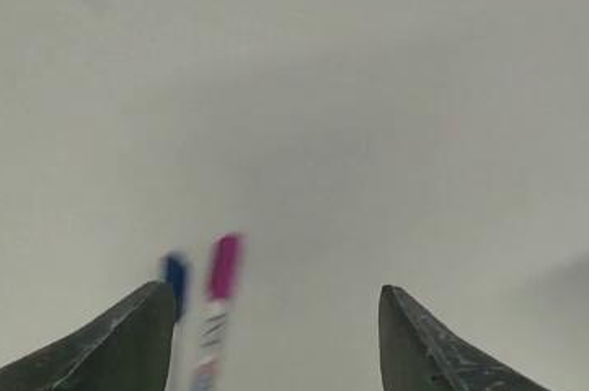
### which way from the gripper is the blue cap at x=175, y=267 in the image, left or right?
Left.

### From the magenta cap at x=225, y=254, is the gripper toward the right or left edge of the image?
Right.

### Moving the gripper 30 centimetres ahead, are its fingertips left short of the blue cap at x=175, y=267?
No.

